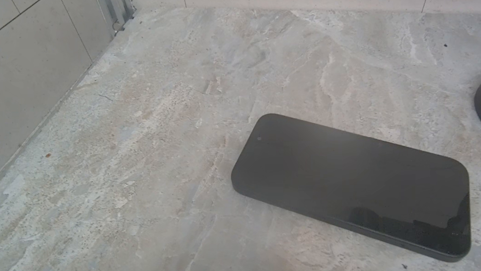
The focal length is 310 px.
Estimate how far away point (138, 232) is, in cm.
19.1
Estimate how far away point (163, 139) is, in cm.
24.0
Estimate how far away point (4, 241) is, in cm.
19.5
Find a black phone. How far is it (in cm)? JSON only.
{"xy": [389, 191], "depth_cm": 19.2}
